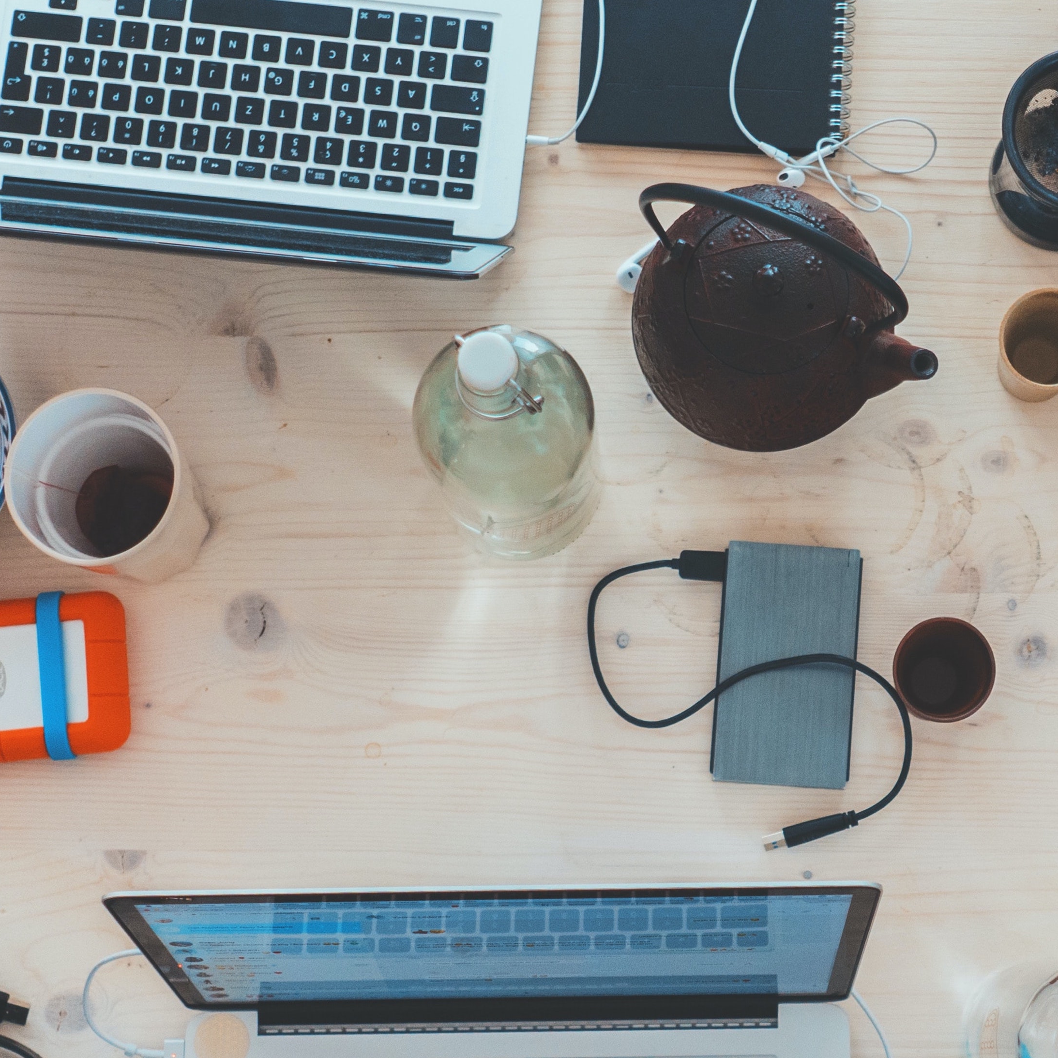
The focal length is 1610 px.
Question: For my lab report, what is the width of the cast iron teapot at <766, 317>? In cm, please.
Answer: 12.7

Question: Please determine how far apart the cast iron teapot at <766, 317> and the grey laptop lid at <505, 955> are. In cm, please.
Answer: 31.7

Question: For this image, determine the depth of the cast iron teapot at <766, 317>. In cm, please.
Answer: 65.4

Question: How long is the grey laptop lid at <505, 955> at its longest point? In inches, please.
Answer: 13.0

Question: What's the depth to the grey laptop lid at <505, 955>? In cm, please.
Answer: 73.8

